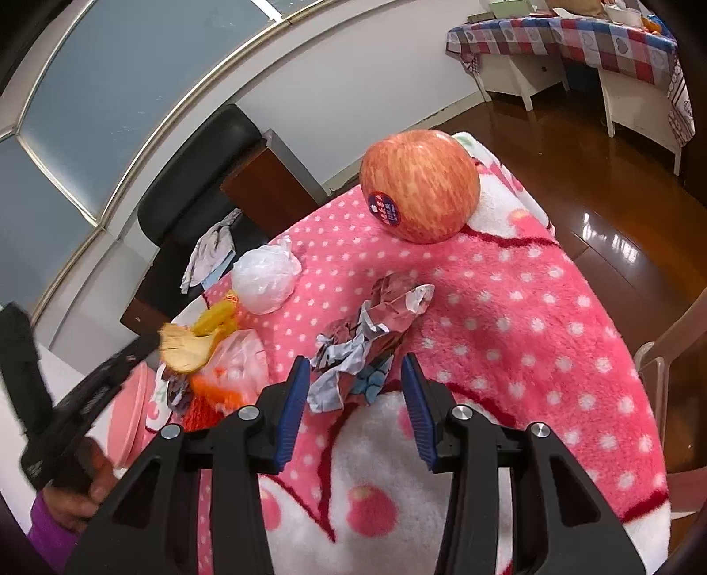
Query: Can you tell whether the crumpled white plastic bag is broader than 10 centimetres? Yes or no?
Result: no
Query: Between the dried orange peel seen at (183,349) and the crumpled printed wrapper seen at (371,327), how far is it? Tell me briefly.
Result: Somewhere around 17.2 centimetres.
Query: How much is the distance from the crumpled white plastic bag seen at (264,278) to the apple seen at (420,186)? Tell me briefly.
Result: Roughly 14.2 centimetres.
Query: Camera-to-dried orange peel range? Answer in a sentence.
Result: That's 19.7 centimetres.
